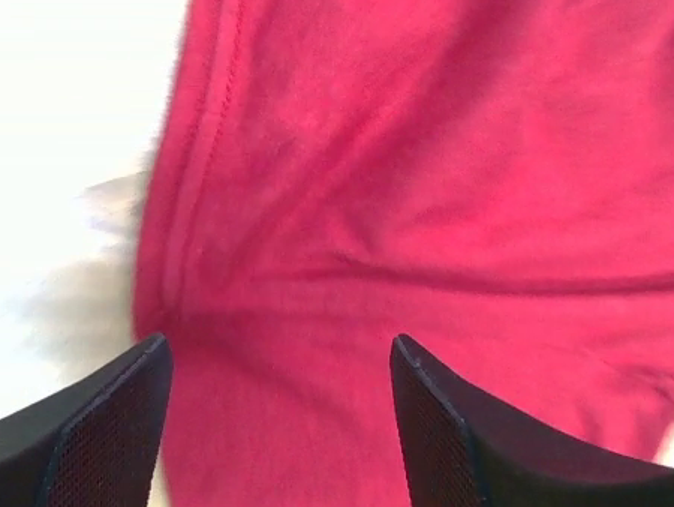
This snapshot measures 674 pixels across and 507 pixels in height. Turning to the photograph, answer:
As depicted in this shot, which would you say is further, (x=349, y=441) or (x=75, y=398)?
(x=349, y=441)

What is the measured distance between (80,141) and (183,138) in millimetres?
31

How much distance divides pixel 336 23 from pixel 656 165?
0.14m

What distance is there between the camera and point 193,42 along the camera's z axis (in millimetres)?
178

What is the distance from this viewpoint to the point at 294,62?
18.3cm

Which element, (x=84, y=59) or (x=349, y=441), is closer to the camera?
(x=84, y=59)

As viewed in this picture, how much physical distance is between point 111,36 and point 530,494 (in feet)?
0.55

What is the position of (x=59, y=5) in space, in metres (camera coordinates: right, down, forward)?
(-0.081, -0.072, 0.167)

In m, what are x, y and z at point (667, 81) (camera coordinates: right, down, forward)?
(0.129, -0.067, 0.237)

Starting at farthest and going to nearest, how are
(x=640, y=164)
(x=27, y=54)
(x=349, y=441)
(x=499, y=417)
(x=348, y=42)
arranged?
(x=640, y=164)
(x=349, y=441)
(x=348, y=42)
(x=27, y=54)
(x=499, y=417)

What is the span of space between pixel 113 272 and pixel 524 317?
5.92 inches

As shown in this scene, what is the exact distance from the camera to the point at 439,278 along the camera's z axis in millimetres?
210

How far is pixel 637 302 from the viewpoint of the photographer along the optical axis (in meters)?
0.24

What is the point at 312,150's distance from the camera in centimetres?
19.0

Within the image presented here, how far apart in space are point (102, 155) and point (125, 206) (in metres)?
0.02

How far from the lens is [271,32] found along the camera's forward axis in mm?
180

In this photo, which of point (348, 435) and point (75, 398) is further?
point (348, 435)

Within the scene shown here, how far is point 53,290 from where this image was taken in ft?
0.57

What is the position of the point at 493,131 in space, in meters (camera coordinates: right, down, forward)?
(0.056, -0.044, 0.216)

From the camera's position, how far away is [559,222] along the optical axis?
228 mm

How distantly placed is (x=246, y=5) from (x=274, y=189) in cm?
5.6

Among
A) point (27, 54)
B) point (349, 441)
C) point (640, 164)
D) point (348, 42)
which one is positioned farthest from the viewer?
point (640, 164)

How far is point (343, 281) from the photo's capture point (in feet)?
0.66
